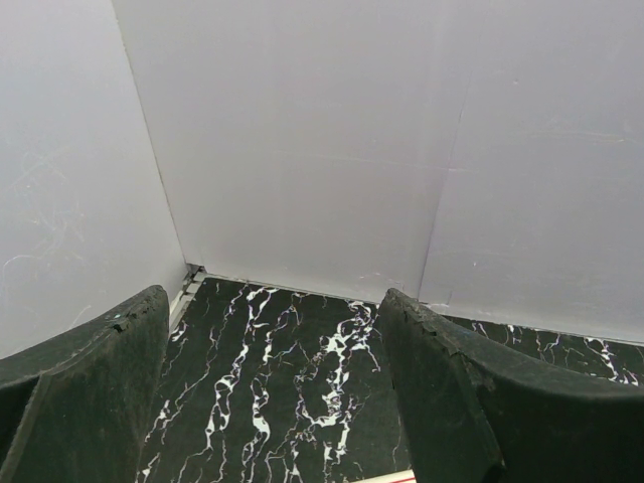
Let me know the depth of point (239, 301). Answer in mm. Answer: 684 mm
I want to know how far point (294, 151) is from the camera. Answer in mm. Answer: 569 mm
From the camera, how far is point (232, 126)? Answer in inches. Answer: 22.2 in
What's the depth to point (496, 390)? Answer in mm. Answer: 73 mm
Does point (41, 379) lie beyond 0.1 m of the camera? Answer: No
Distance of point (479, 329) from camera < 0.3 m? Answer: No
